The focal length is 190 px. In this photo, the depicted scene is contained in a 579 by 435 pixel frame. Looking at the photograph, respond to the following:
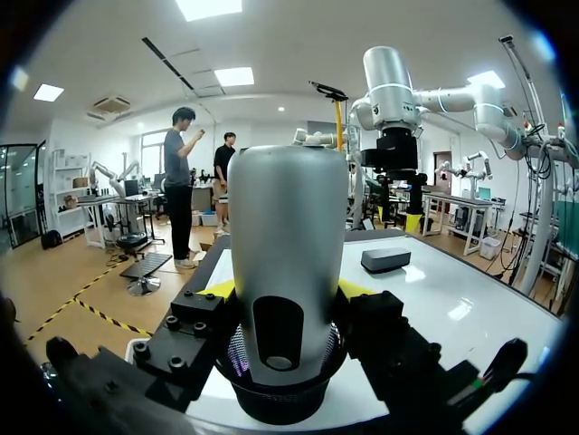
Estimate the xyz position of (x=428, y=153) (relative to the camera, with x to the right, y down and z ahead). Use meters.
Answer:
(4.711, -1.961, 5.010)

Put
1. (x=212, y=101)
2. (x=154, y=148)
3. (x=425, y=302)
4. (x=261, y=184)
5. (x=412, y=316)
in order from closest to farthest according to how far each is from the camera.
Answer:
(x=261, y=184), (x=412, y=316), (x=425, y=302), (x=212, y=101), (x=154, y=148)

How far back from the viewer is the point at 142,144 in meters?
4.382

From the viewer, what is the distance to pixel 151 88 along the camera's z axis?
216.4cm

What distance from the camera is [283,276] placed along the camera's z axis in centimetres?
7.6

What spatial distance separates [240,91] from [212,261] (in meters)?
3.742

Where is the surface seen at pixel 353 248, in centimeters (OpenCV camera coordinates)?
(16.9, 9.9, 48.1)

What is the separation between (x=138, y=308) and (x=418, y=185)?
1.822 m

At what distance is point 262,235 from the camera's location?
0.244 ft

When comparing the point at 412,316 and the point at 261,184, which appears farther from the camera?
the point at 412,316

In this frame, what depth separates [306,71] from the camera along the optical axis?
2.452m

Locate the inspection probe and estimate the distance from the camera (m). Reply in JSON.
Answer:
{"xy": [289, 227], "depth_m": 0.073}

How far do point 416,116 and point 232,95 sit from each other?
3900mm

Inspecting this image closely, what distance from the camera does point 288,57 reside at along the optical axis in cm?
205.1

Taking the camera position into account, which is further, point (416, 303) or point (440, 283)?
point (440, 283)

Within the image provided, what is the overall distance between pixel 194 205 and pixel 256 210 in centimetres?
415.7

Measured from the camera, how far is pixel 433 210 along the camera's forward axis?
4.692 m

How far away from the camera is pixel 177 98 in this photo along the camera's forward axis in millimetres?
2903
